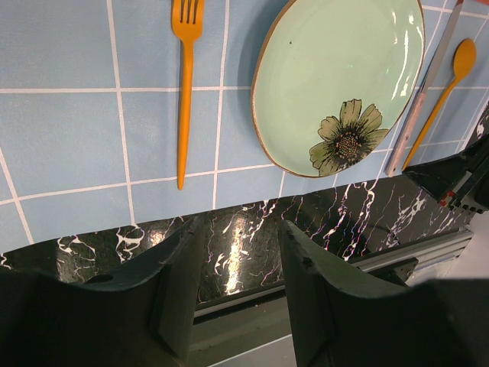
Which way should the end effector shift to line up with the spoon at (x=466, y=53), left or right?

right

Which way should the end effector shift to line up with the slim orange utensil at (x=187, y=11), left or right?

left

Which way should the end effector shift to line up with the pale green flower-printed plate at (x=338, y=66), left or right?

right

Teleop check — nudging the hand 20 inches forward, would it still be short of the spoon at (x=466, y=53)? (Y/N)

N

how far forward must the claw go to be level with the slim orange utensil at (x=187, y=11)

15.0 centimeters

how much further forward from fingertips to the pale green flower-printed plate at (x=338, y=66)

19.1 centimeters

